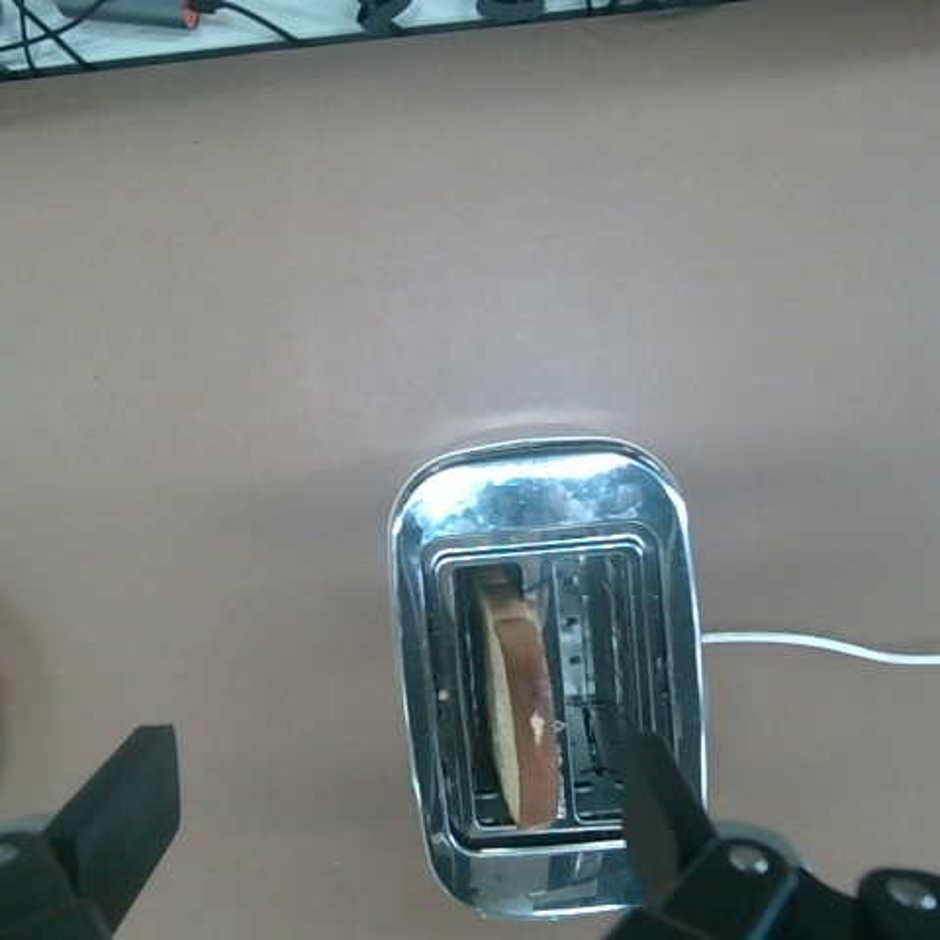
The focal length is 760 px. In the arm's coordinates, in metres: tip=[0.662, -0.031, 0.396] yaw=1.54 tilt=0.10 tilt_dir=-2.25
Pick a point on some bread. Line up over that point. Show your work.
Bread: at (521, 700)
Where the gripper would land: (467, 566)
Offset right in the picture ≈ 0.027 m
Offset up in the picture ≈ -0.052 m
Picture right, in the arm's axes = (cos(yaw), sin(yaw)) = (cos(1.54), sin(1.54)) = (0.031, 1.000)
Picture up, in the arm's axes = (-sin(yaw), cos(yaw)) = (-1.000, 0.031)
Move = offset right × picture right + offset up × picture up = 0.027 × (0.031, 1.000) + (-0.052) × (-1.000, 0.031) = (0.053, 0.025) m
New position = tip + move = (0.662, -0.031) + (0.053, 0.025) = (0.715, -0.006) m
Distance to move = √(0.053² + 0.025²) = 0.059 m
Lined up to begin with (within 0.02 m)? 0.059 ≥ 0.02, so no
